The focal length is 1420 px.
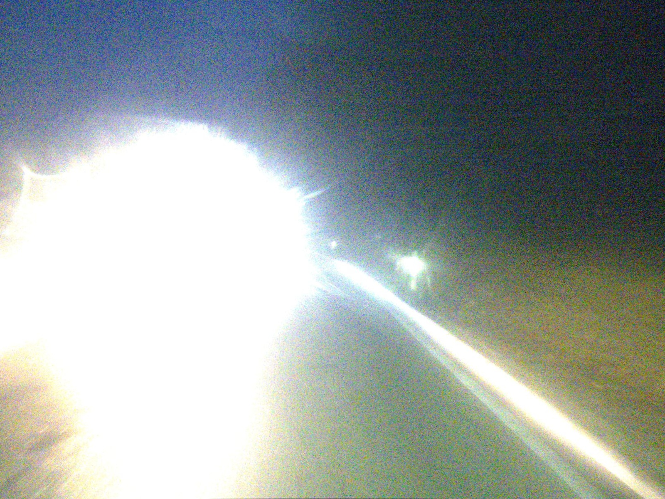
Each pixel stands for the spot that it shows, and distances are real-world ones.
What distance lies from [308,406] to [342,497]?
419 cm

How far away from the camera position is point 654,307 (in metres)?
16.6

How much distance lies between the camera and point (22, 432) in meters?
10.6

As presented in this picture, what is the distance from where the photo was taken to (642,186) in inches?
1289

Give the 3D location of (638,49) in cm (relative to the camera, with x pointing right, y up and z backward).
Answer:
(588, 382, -2738)

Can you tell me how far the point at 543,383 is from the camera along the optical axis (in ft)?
41.8

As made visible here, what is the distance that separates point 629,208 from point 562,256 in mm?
1940

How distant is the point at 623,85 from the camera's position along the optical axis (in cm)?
3192

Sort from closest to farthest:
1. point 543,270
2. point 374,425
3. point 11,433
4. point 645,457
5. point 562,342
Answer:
point 645,457 < point 11,433 < point 374,425 < point 562,342 < point 543,270

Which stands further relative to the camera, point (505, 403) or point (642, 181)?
point (642, 181)

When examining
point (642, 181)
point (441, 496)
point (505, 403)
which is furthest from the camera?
point (642, 181)

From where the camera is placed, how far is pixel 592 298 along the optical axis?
783 inches

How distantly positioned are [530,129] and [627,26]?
16.1 meters

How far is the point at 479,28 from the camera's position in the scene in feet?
114

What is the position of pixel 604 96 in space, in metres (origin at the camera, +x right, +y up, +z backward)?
(6.23, 3.47, -32.62)

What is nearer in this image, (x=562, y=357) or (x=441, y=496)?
(x=441, y=496)

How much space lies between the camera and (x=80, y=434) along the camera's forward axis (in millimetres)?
10861

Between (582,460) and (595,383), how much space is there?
3242mm

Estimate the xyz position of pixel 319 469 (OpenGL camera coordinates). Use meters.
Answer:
(-0.08, -1.38, -9.02)

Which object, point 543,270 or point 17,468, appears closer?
point 17,468

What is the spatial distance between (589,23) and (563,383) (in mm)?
26755

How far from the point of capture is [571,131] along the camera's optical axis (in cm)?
3803

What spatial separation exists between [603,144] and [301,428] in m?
23.2
